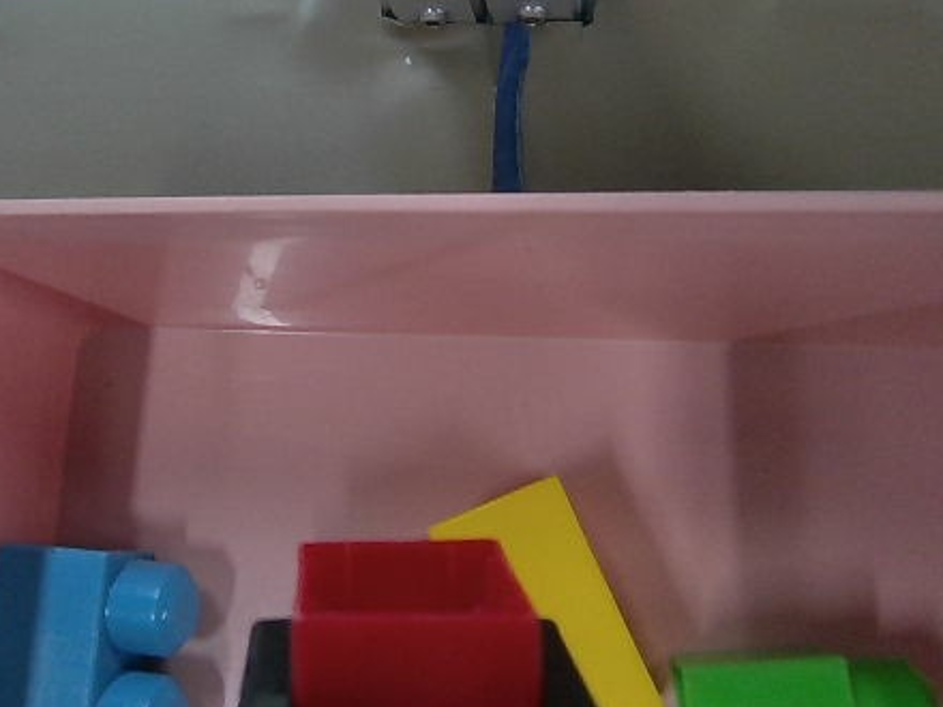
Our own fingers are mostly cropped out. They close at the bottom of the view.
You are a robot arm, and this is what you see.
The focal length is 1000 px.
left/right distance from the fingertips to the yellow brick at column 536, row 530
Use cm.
right: 4.2 centimetres
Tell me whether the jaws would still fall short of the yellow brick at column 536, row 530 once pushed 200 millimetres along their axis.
no
